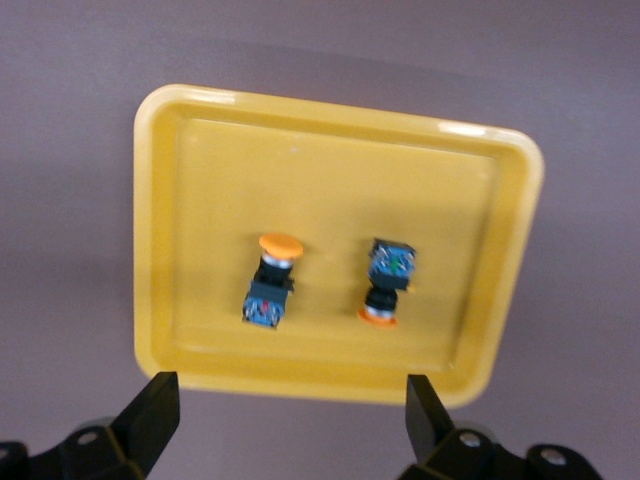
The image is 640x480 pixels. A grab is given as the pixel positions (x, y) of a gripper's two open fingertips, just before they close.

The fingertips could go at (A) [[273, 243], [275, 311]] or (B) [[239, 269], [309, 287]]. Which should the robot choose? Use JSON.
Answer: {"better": "B", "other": "too_narrow"}

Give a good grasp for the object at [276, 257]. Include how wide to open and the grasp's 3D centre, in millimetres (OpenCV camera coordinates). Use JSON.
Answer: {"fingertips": [[242, 270], [306, 286]], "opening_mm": 60, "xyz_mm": [-44, 34, 356]}

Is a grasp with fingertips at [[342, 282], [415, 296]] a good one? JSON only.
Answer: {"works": true}

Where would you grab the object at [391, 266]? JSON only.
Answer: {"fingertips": [[355, 275], [411, 284]]}

